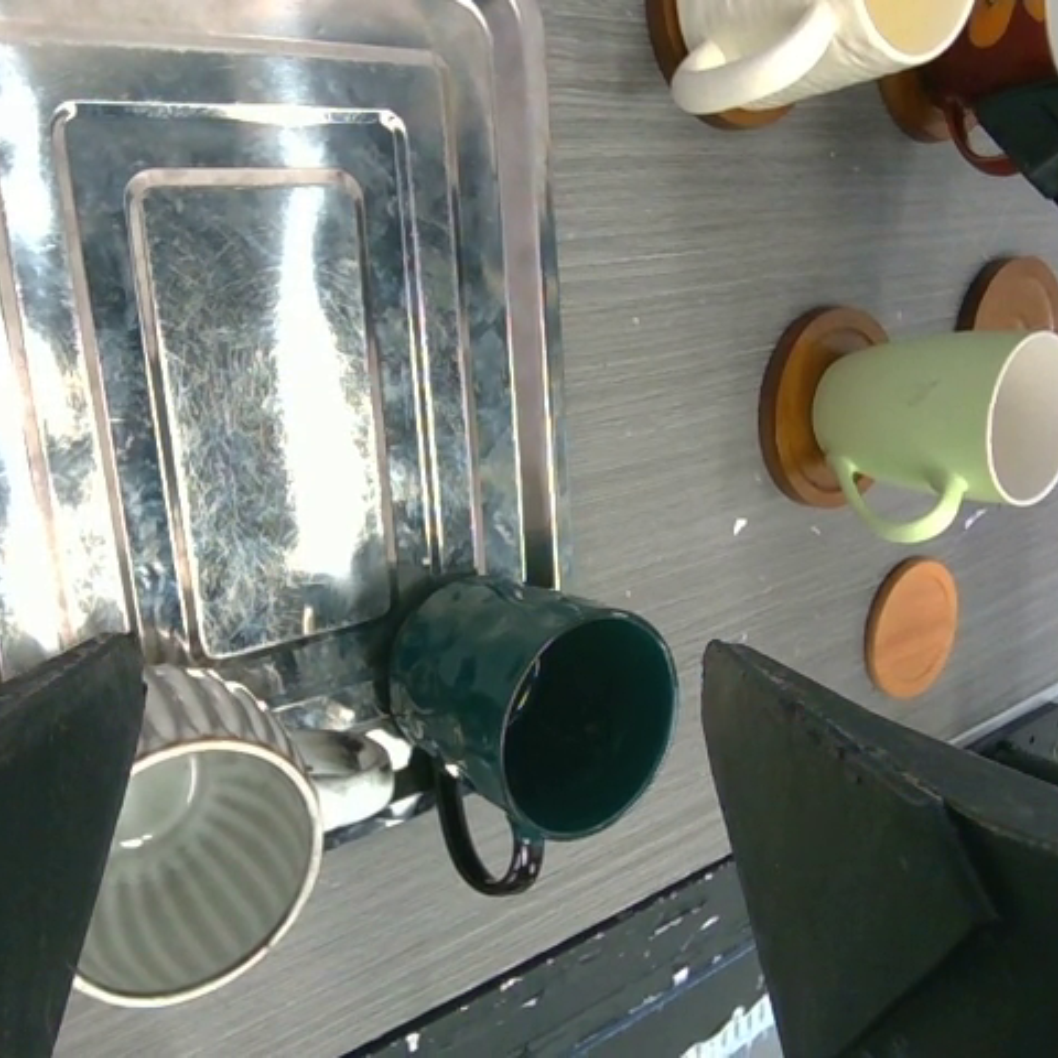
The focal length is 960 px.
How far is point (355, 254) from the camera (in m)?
0.366
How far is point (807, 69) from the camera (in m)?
0.366
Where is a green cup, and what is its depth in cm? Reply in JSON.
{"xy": [580, 728], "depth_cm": 39.7}
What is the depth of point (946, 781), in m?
0.086
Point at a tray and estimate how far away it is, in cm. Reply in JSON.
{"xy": [197, 203], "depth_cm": 33.1}
